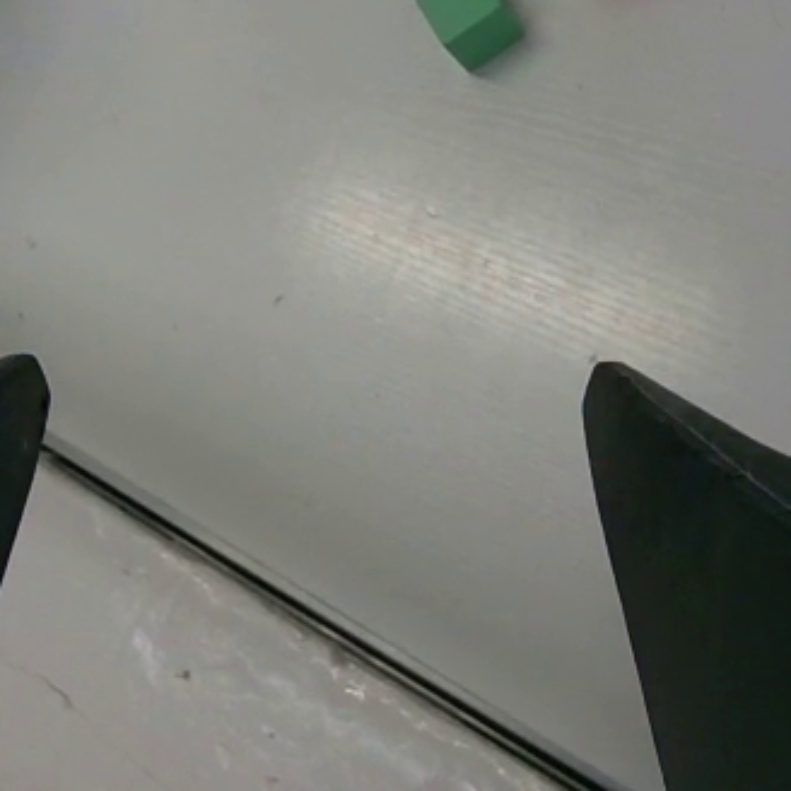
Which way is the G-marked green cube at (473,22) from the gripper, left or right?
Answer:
Right
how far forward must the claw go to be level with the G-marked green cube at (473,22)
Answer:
9.6 in
